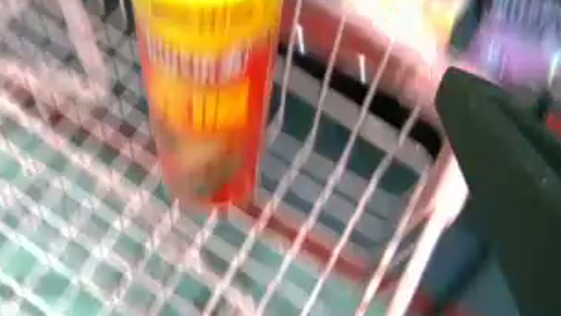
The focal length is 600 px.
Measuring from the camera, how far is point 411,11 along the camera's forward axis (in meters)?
0.574

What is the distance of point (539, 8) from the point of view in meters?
0.613

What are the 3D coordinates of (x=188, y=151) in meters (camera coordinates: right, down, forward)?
(-0.050, -0.003, 0.321)

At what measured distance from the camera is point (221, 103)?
0.280m

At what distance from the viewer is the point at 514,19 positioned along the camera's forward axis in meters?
0.599

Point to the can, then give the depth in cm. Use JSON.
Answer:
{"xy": [203, 30], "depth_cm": 23.0}

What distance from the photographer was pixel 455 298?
0.912 m

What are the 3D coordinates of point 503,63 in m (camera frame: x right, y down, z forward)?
(0.194, -0.086, 0.569)

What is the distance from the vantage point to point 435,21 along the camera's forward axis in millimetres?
574

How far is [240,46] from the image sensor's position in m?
0.246

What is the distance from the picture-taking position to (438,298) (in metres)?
0.907
